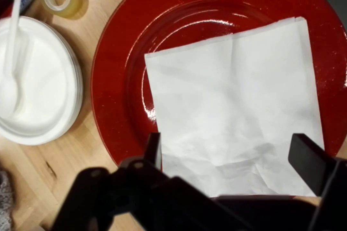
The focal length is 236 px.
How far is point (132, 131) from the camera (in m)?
0.27
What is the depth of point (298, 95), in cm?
22.4
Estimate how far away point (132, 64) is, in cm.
26.2
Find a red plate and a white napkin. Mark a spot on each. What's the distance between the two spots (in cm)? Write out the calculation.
Red plate: at (109, 83), depth ≈ 26.3 cm
White napkin: at (233, 95), depth ≈ 24.5 cm
Offset in the image plane ≈ 13.5 cm
Depth offset = 26.3 - 24.5 = 1.8 cm
Straight-line distance = sqrt(offset in the image plane^2 + depth offset^2) = sqrt(13.5^2 + 1.8^2) = 13.6 cm
